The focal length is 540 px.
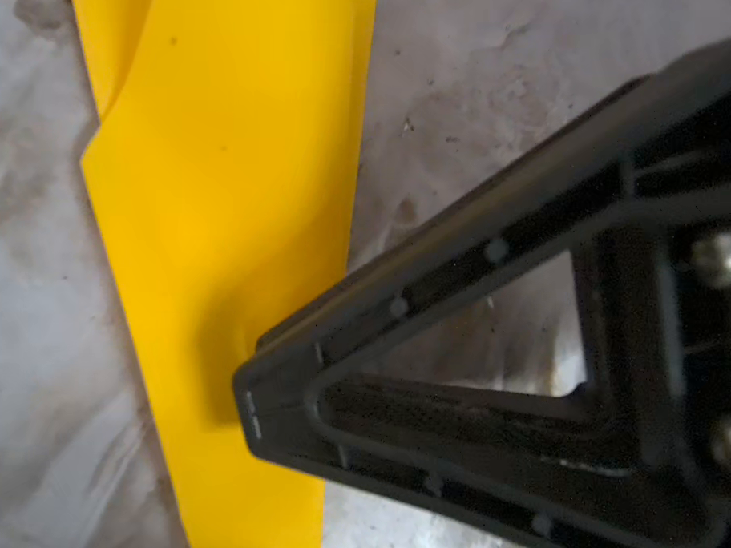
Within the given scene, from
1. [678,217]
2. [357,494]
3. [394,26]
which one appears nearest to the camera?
[678,217]

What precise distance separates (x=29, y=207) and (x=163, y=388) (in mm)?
38

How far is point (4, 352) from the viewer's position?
8.4cm

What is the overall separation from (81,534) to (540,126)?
0.143 m

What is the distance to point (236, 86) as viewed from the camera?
0.114m

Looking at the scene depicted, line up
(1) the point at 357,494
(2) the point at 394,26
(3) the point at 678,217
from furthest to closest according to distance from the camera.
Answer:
1. (2) the point at 394,26
2. (1) the point at 357,494
3. (3) the point at 678,217

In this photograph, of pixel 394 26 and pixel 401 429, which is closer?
pixel 401 429

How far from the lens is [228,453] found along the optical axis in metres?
0.097

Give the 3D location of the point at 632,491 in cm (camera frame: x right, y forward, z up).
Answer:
(3.6, 7.6, -2.8)

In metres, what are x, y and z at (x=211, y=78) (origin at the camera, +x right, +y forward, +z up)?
(-0.032, 0.112, 0.036)

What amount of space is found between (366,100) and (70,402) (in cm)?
8.9

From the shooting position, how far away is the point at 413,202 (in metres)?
0.132

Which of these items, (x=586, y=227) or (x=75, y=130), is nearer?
(x=586, y=227)

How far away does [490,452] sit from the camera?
0.270ft

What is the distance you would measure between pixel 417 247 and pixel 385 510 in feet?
0.204

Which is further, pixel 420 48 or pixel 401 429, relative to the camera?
pixel 420 48

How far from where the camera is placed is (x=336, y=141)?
0.124m

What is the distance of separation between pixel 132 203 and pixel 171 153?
0.013 m

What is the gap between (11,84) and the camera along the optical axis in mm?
93

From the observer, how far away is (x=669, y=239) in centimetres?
6.6

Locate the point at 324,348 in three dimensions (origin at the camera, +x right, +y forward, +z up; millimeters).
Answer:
(-7, 82, -11)

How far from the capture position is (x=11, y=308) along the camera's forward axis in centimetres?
8.6
